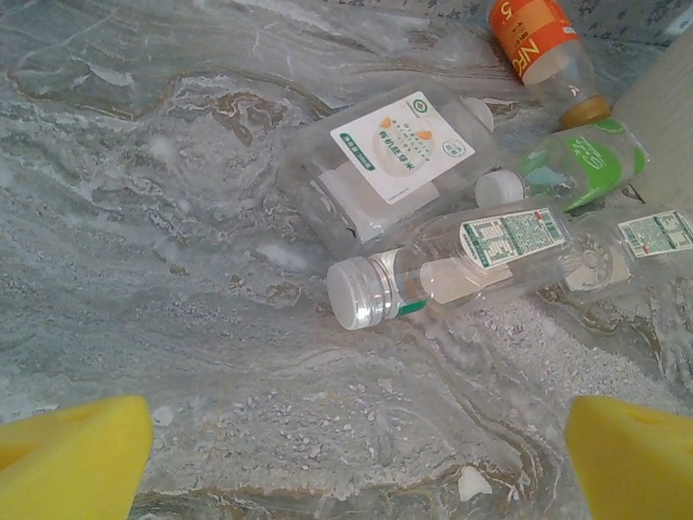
Which one is more distant from the lens: the point at column 67, row 16 or the point at column 668, row 197?
Answer:
the point at column 668, row 197
What is the distance between the camera and the point at column 68, row 371? Roughly is fine.
Answer:
around 22 cm
What is the depth value of the point at column 324, row 393? Roughly is fine.
Answer:
around 25 cm
Distance from camera to the point at column 367, row 39: does it exceed 70 cm? Reply YES or NO.
Answer:
NO
Can you tell me whether the point at column 79, row 392 or the point at column 326, row 79 is closer to the camera?
Answer:
the point at column 79, row 392
If I drew a straight line from the point at column 67, row 16 to the point at column 367, row 39, how long would it be? Roughly is fine.
Answer:
around 24 cm
